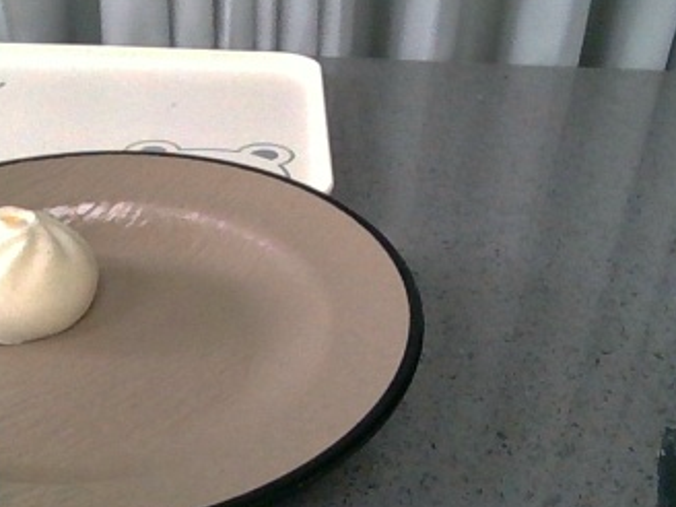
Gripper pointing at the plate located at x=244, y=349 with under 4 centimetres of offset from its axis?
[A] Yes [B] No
[B] No

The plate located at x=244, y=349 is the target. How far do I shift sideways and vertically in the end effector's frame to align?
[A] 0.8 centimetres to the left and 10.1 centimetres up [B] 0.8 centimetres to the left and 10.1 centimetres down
[B] 0.8 centimetres to the left and 10.1 centimetres down

